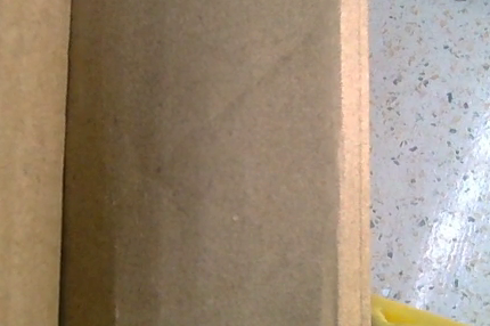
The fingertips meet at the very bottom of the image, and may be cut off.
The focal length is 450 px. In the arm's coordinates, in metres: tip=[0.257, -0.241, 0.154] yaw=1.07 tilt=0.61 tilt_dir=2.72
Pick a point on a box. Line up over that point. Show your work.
Box: pixel (193, 132)
Spot straight below the gripper: (220, 317)
Offset right in the picture ≈ -0.002 m
Offset up in the picture ≈ 0.033 m
Picture right, in the arm's axes = (cos(yaw), sin(yaw)) = (cos(1.07), sin(1.07)) = (0.480, 0.877)
Picture up, in the arm's axes = (-sin(yaw), cos(yaw)) = (-0.877, 0.480)
Move = offset right · picture right + offset up · picture up = -0.002 · (0.480, 0.877) + 0.033 · (-0.877, 0.480) = (-0.030, 0.014) m
New position = tip + move = (0.257, -0.241) + (-0.030, 0.014) = (0.227, -0.227) m
Distance to move = √((-0.030)² + 0.014²) = 0.033 m
Already lined up (within 0.02 m)? 0.033 ≥ 0.02, so no
